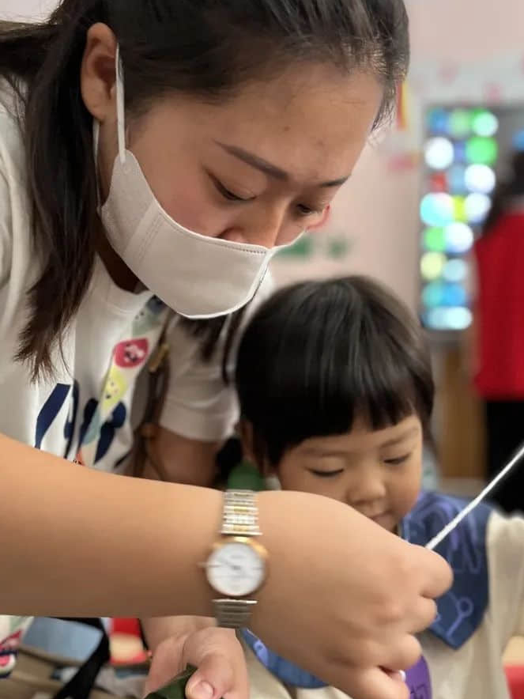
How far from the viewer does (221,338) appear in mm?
1018

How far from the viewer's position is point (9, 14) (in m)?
0.89

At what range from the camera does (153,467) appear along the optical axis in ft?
3.44

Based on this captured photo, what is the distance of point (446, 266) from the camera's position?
3.69 metres

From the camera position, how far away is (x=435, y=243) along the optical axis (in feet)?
12.1

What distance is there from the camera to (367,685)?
487 millimetres

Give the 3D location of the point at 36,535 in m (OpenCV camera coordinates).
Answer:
(-0.11, 0.09, 0.47)

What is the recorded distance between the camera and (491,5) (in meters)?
3.62

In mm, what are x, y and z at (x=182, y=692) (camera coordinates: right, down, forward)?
(-53, 230, 623)

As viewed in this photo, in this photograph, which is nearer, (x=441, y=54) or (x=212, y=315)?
(x=212, y=315)

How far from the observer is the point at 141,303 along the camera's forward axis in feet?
2.88

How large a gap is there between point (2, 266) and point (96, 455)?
307 millimetres

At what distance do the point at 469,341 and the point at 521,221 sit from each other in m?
0.58

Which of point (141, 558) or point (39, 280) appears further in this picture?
point (39, 280)

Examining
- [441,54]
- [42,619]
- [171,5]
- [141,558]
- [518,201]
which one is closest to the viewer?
[141,558]

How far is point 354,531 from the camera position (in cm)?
48

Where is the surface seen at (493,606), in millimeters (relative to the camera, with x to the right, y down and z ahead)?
(231, 256, 927)

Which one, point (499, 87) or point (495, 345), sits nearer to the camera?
point (495, 345)

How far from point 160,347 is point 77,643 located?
34 centimetres

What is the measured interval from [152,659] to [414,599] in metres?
0.39

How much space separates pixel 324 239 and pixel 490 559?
2.82 metres

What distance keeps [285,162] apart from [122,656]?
1064 millimetres

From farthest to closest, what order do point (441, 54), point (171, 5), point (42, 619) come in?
point (441, 54)
point (42, 619)
point (171, 5)
